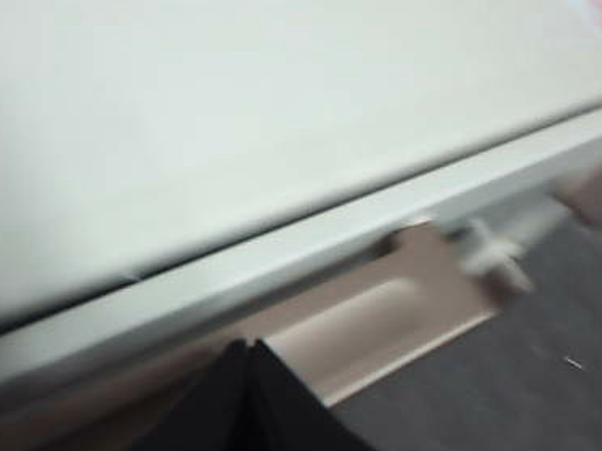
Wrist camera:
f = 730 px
Seen from the camera, the point at <241, 265> lies at a depth of 12.8 centimeters.
The point at <169, 302> is at a depth of 11.9 centimeters.
The z-distance from the camera to the point at <410, 153> is 15.4 centimeters.
The z-distance from the camera to the point at <475, 400> is 37.0 centimeters.
A straight line from the point at <565, 440> to the point at <273, 31> would be 29.3 centimeters long.
In camera coordinates, the point at <273, 31> has a depth of 16.2 centimeters.
Straight-line distance, the point at <169, 302> to the point at <92, 10>: 6.8 centimeters.
Straight-line distance, the point at <475, 400> to the point at <410, 153>: 24.7 centimeters.
